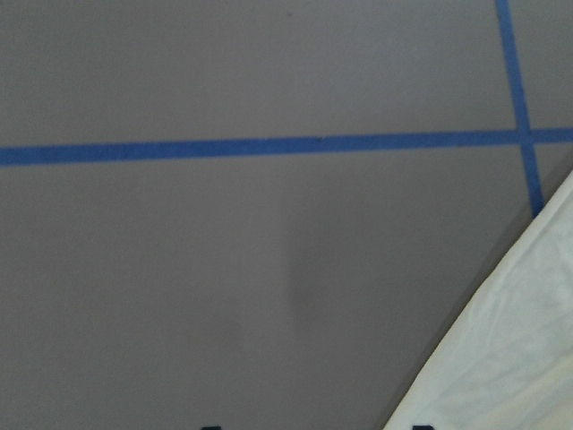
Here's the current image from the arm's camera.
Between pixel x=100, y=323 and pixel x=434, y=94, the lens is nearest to pixel x=100, y=323.
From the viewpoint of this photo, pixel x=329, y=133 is 9.4 inches away.
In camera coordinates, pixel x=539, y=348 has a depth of 9.6 inches.
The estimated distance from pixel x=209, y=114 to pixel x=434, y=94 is 5.4 inches.
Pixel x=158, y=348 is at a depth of 8.1 inches.
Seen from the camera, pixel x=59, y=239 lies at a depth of 8.0 inches.
